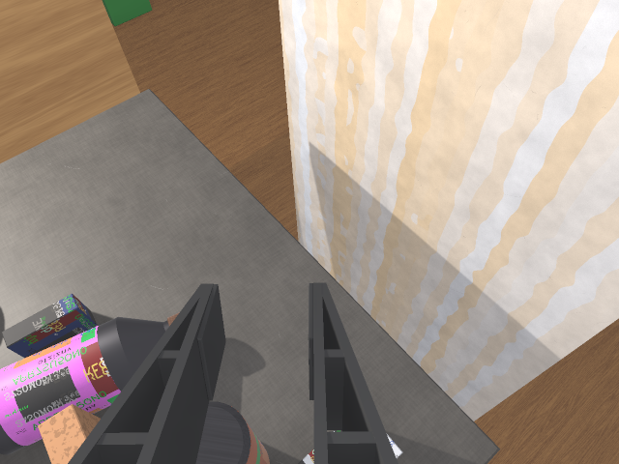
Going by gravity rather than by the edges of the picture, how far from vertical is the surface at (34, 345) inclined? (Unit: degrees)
0

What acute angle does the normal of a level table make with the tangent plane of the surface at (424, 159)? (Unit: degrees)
0

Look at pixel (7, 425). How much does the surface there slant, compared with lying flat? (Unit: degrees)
45

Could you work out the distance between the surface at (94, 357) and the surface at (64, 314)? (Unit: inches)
2.9

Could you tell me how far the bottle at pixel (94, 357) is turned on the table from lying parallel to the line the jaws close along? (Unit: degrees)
27

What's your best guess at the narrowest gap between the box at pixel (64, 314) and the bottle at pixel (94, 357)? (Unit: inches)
0.7

